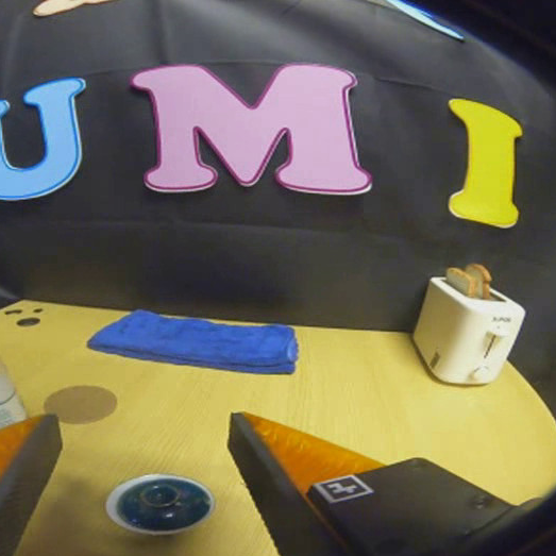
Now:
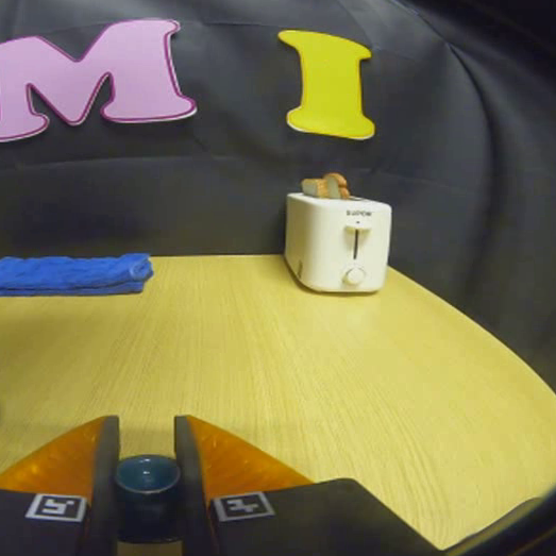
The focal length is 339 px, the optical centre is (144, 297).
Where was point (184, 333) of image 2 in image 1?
[346, 430]
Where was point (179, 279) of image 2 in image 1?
[323, 359]
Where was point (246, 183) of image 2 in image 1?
[398, 265]
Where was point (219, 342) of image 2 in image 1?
[377, 443]
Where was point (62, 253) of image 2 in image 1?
[204, 313]
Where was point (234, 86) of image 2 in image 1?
[402, 164]
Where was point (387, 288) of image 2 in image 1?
[497, 379]
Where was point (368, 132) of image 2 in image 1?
[512, 220]
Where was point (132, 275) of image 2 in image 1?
[288, 357]
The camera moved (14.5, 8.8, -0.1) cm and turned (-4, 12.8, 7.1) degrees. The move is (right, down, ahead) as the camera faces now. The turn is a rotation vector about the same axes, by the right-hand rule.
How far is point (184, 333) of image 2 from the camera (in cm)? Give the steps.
Same point in image 1: (346, 430)
Lens distortion: too large to triangulate
Depth by eye ≈ 41.4 cm
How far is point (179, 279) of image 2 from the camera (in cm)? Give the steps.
Same point in image 1: (323, 359)
Lens distortion: too large to triangulate
Depth by eye ≈ 58.5 cm
